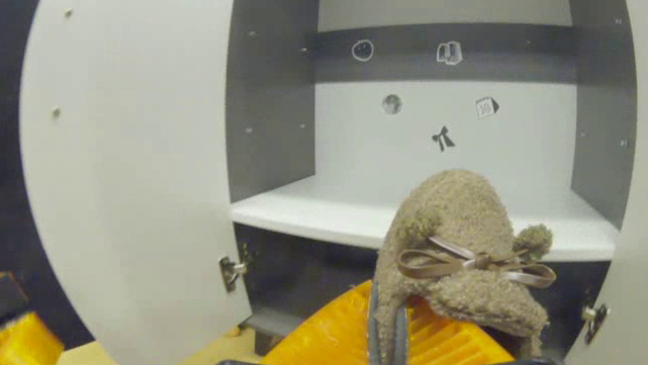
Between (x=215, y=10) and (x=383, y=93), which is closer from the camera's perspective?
(x=215, y=10)

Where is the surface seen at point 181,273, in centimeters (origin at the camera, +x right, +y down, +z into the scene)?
(-17.5, 12.5, 35.0)

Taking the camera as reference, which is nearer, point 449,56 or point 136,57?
point 136,57

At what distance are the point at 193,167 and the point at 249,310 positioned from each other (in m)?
0.262

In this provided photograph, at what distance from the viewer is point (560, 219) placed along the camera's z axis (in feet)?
1.023

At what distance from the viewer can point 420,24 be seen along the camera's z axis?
0.485m

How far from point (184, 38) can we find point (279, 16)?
0.216 m

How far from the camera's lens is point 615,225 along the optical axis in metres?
0.251

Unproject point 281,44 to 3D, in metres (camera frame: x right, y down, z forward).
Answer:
(-0.078, -0.253, 0.489)

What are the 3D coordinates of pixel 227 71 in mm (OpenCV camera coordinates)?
(-132, -160, 391)

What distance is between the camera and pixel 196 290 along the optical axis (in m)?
0.370

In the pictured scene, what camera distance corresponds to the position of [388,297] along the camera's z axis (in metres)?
0.122

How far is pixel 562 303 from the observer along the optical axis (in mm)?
372

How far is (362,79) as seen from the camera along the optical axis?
56.2 centimetres

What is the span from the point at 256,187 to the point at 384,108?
0.273 metres

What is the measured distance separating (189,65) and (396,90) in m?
0.357

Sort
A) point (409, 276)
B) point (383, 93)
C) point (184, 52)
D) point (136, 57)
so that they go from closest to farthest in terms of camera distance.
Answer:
point (409, 276) → point (136, 57) → point (184, 52) → point (383, 93)

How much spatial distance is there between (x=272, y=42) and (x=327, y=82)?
6.35 inches

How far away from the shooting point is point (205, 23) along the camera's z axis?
0.333 m

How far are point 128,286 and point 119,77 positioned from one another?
238mm

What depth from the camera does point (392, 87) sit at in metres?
0.540

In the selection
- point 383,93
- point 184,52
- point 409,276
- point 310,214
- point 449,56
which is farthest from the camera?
point 383,93

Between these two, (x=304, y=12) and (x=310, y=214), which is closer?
(x=310, y=214)
